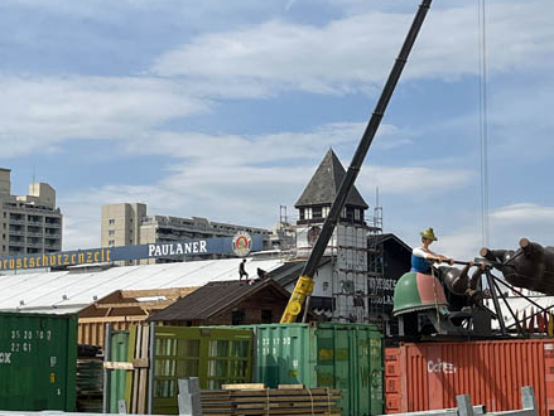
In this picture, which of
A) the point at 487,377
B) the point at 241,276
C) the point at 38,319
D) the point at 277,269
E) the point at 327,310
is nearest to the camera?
the point at 38,319

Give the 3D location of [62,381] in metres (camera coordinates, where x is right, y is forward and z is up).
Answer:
(-4.21, 21.67, -3.40)

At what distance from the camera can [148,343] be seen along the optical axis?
819 inches

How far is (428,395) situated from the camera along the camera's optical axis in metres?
26.3

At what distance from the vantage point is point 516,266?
1027 inches

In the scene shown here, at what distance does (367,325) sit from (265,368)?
2.92 metres

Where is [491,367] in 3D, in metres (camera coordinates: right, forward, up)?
(4.88, 25.14, -3.63)

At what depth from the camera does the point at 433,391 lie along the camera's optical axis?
26.2 m

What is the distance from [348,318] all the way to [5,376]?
5737cm

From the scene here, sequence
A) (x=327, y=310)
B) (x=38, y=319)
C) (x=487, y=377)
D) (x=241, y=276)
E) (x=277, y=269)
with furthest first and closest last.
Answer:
(x=327, y=310)
(x=277, y=269)
(x=241, y=276)
(x=487, y=377)
(x=38, y=319)

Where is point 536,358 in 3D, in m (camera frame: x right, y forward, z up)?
(5.80, 24.63, -3.36)

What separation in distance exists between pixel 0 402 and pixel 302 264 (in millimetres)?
47317

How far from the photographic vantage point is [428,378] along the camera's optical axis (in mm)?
26308

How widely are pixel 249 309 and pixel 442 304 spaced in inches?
702

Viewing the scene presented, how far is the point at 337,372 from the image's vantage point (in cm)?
2408

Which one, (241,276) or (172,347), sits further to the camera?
(241,276)

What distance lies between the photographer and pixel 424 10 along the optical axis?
1439 inches

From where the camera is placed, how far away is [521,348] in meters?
24.8

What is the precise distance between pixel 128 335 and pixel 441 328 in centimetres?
807

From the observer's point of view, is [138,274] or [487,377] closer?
[487,377]

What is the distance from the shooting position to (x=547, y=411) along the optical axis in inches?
960

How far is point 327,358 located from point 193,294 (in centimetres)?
2022

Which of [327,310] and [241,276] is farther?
[327,310]
